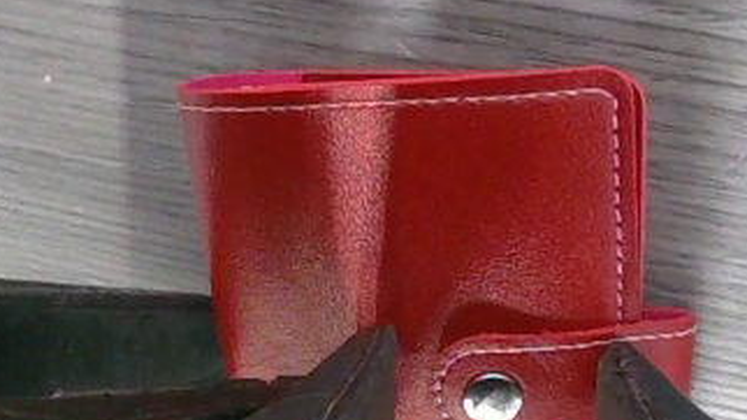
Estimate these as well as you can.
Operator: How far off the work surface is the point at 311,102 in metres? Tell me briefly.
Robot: Its height is 0.018 meters.
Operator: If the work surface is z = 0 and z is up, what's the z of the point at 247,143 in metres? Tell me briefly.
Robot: It's 0.019 meters up.
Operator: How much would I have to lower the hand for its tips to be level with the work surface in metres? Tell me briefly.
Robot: The drop is 0.018 meters.
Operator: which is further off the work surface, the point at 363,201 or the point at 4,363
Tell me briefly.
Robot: It's the point at 4,363.
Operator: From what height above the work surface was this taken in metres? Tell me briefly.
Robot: The camera is at 0.146 meters.
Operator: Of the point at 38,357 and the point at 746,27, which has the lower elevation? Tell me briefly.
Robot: The point at 746,27 is lower.
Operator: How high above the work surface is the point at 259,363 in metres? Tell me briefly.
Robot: Its height is 0.020 meters.
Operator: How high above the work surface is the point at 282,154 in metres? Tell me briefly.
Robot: It's 0.019 meters up.
